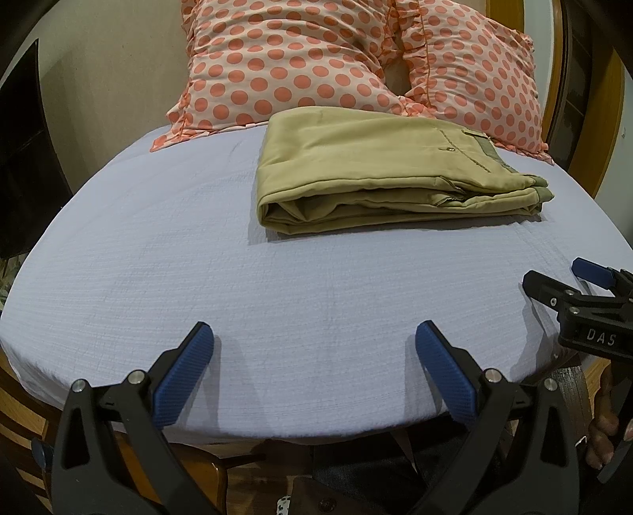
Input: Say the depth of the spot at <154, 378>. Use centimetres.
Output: Close to 6.3cm.
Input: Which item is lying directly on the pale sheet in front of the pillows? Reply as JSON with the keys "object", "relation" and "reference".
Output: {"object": "folded olive-green garment", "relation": "on", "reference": "pale sheet"}
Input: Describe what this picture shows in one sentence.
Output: A wide-angle view past dark gripper fingers with blue pads shows a pale-sheeted surface like a bed, with a folded olive-green cloth item and polka-dot pillows on it, while a hand and another gripper appear at the right.
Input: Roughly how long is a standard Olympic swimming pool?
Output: An Olympic swimming pool is 50 metres long.
